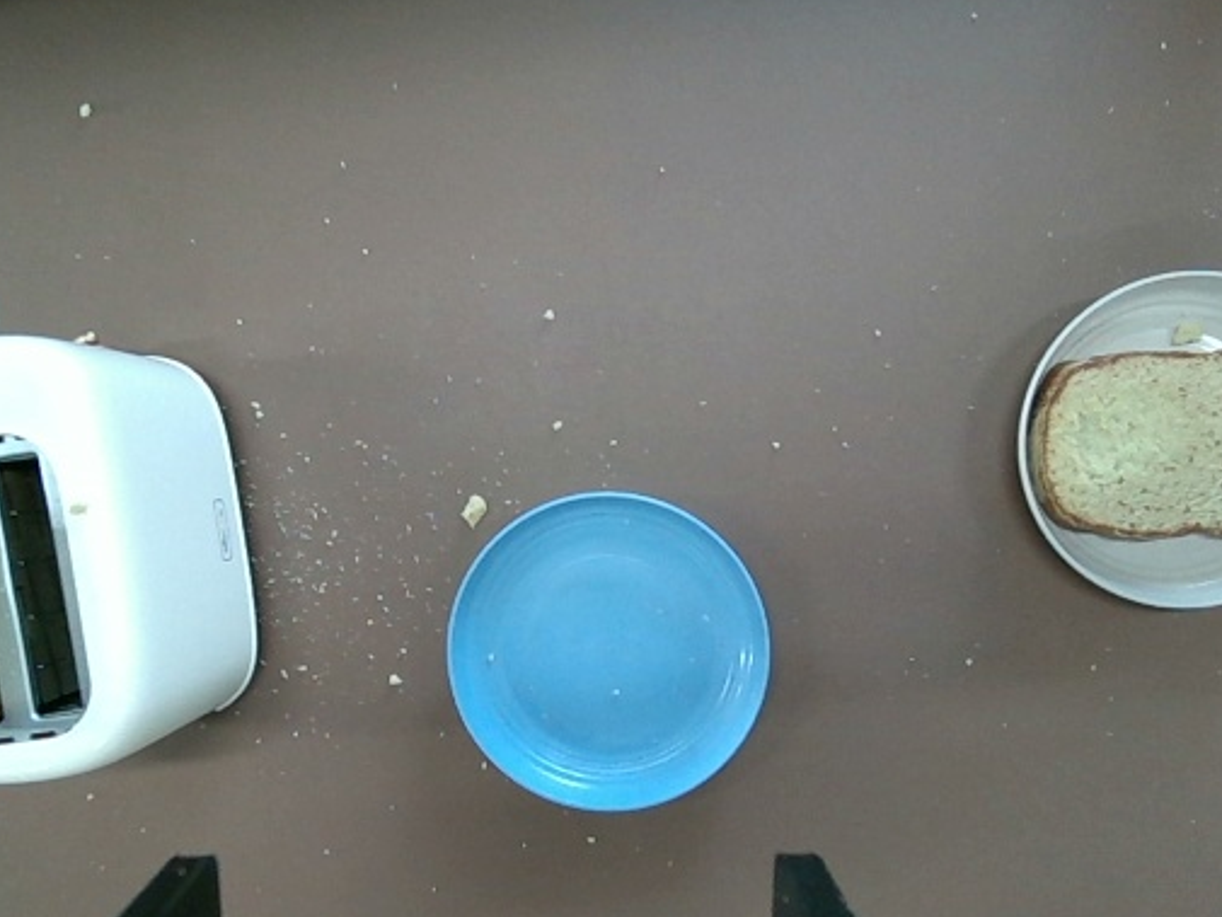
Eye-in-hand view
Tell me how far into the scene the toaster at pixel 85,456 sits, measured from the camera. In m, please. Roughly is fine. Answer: approx. 0.45 m
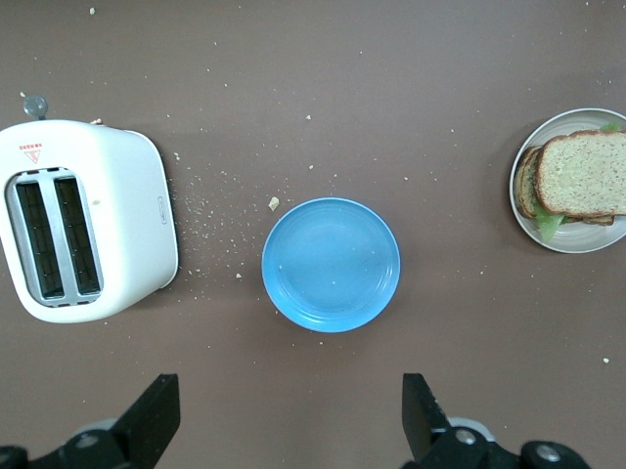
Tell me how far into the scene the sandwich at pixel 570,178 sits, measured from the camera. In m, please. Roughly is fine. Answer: approx. 0.48 m
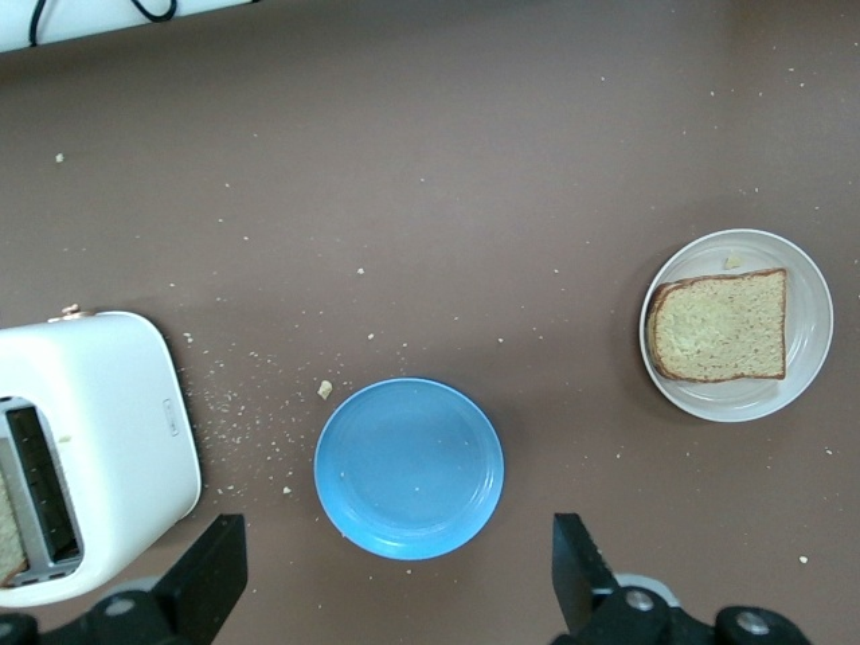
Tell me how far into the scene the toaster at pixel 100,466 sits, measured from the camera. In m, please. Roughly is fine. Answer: approx. 0.41 m
